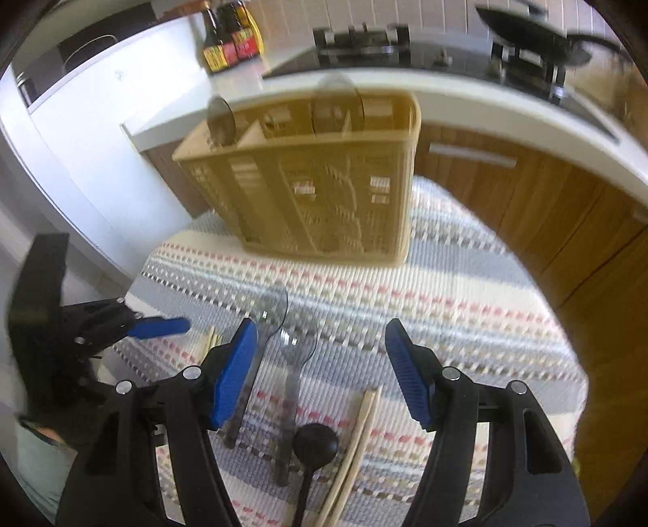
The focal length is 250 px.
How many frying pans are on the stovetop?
One
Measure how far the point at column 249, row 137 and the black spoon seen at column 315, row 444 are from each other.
about 259 mm
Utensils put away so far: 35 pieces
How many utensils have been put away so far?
35 pieces
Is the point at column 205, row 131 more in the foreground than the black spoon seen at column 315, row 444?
nope
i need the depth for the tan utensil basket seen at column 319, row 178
about 153 mm
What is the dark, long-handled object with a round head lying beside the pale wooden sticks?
It is a black spoon.
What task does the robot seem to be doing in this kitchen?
Sorting utensils into a basket
